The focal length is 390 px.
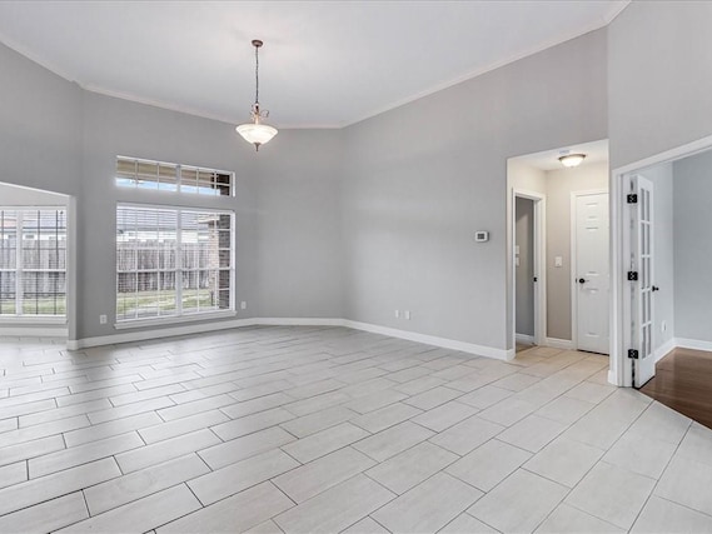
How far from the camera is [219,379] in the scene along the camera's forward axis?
425cm

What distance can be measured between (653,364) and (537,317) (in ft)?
5.47

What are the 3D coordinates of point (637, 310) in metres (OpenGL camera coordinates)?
(2.82, -0.44, -3.91)

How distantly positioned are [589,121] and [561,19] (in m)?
1.08

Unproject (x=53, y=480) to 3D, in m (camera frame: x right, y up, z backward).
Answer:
(-1.80, -1.27, -2.35)

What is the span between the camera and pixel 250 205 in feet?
24.1

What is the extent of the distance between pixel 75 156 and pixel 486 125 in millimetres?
5641

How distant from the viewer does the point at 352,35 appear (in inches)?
169

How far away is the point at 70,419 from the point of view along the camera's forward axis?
323 centimetres

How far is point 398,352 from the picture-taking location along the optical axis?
212 inches

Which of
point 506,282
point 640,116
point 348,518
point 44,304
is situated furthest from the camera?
point 44,304

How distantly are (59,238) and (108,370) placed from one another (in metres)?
3.60

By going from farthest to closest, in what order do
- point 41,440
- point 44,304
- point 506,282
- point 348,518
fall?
1. point 44,304
2. point 506,282
3. point 41,440
4. point 348,518

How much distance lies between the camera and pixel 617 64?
153 inches

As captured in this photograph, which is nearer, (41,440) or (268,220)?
(41,440)

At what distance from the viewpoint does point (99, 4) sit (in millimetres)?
3765

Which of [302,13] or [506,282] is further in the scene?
[506,282]

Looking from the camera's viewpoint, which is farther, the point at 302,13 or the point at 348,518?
the point at 302,13

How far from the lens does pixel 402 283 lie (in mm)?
6221

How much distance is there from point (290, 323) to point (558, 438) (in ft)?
17.4

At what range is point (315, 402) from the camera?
3581mm

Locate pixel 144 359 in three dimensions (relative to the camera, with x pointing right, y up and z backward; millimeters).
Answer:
(-2717, -1192, -5081)

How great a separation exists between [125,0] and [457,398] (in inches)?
191
